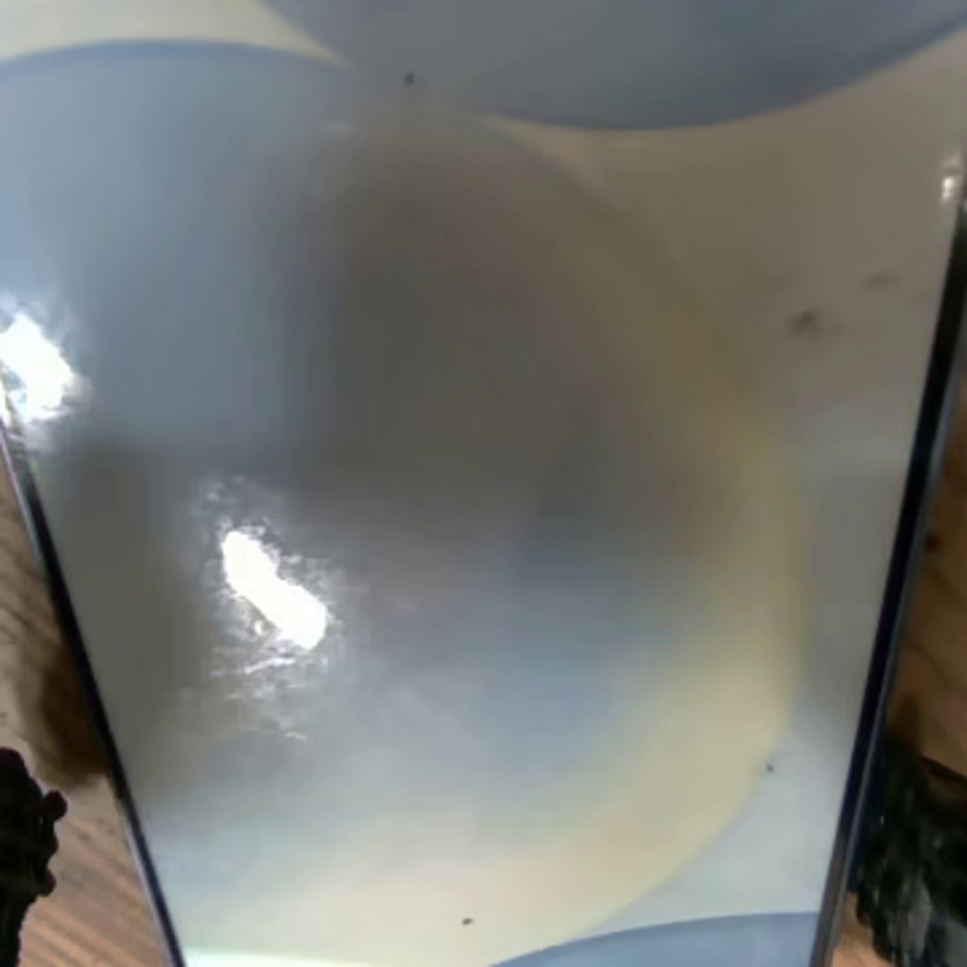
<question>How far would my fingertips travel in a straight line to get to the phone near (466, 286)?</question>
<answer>~58 mm.</answer>
